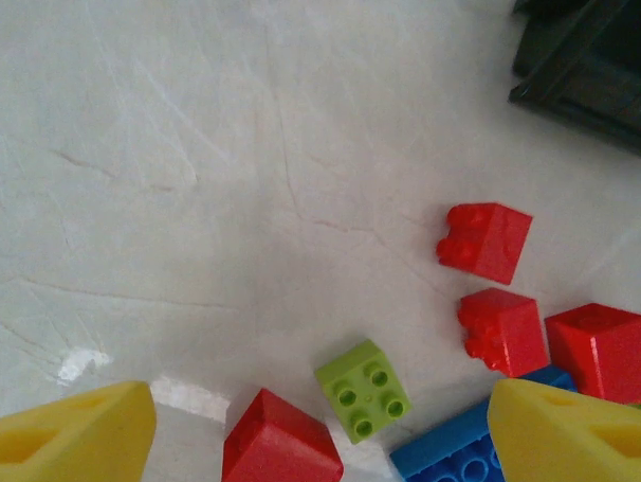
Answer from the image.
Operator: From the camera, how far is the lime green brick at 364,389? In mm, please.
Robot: Roughly 180 mm from the viewpoint.
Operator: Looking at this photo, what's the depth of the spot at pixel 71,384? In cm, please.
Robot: Approximately 17.5 cm.
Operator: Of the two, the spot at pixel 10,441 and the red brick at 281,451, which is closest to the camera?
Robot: It's the spot at pixel 10,441.
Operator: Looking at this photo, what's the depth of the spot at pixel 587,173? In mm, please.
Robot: Maybe 216 mm.
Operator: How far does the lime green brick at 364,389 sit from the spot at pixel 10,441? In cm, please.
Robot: I get 13.5 cm.
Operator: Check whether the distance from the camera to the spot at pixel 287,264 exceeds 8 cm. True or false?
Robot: True
